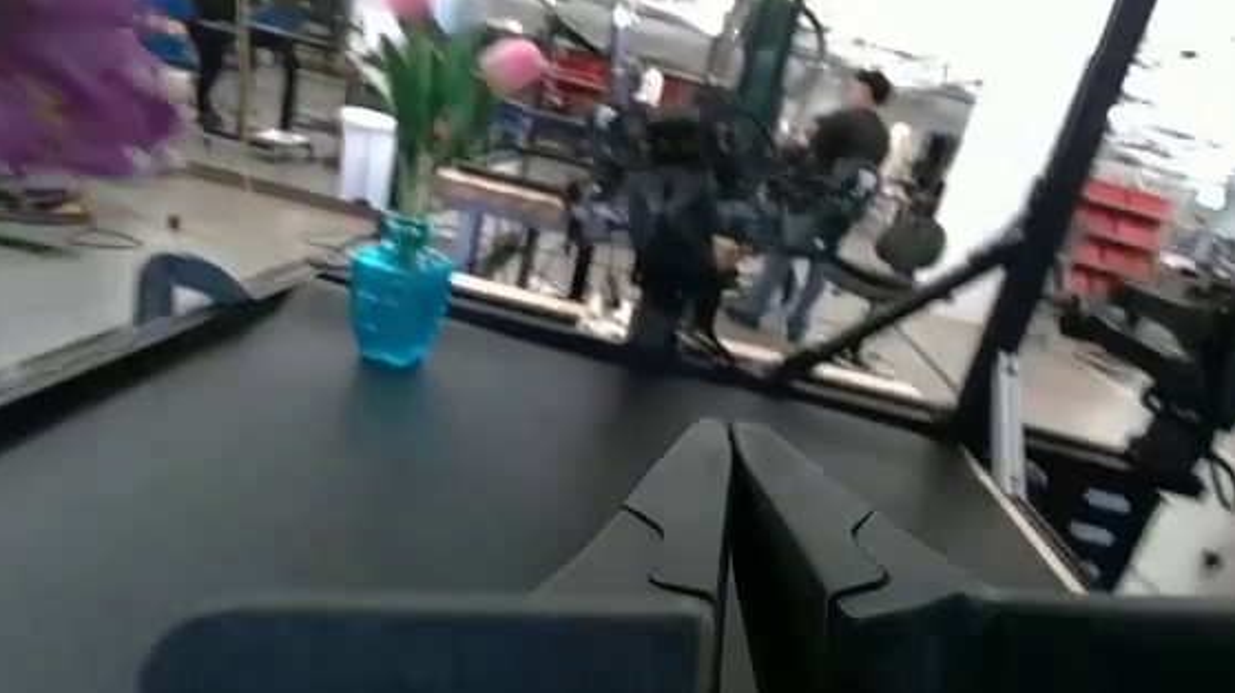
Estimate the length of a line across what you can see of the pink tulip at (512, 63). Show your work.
Actual size ≈ 4.3 cm
Edges: (484, 78), (538, 51)
Size in the image = √((538 − 484)² + (78 − 51)²) = 60 px
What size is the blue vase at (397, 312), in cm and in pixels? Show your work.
Actual size ≈ 13.0 cm
Edges: (393, 366), (406, 218)
Size in the image = √((406 − 393)² + (366 − 218)²) = 149 px
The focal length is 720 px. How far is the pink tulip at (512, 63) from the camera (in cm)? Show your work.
Distance = focal length × actual size / size in the image = 720 × 4.3 / 60 = 51.6 cm
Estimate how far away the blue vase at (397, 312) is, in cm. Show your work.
Distance = focal length × actual size / size in the image = 720 × 13.0 / 149 = 62.8 cm
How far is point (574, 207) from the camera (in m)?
0.61
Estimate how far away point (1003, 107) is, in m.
3.81
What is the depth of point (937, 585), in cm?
6.0
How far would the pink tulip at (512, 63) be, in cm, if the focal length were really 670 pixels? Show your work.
Distance = focal length × actual size / size in the image = 670 × 4.3 / 60 = 48.0 cm
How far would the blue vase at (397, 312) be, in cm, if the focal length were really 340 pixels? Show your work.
Distance = focal length × actual size / size in the image = 340 × 13.0 / 149 = 29.7 cm
